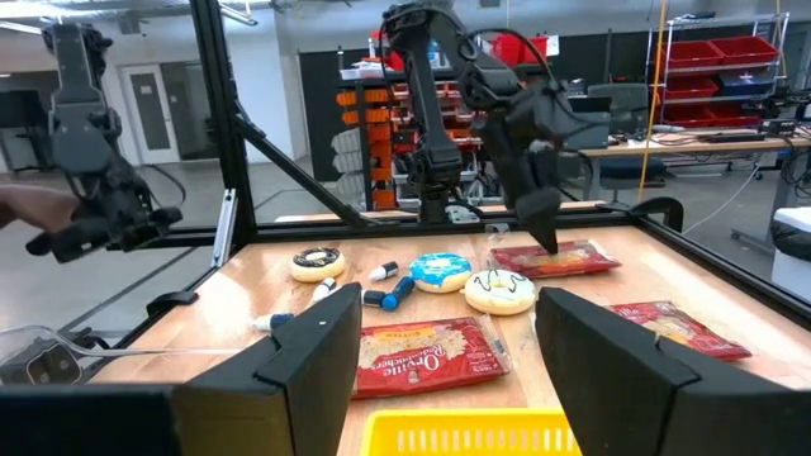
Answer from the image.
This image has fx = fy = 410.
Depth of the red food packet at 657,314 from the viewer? roughly 0.423 m
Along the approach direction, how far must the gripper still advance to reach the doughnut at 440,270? roughly 0.391 m
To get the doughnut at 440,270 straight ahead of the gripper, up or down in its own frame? down
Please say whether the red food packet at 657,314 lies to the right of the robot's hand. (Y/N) Y
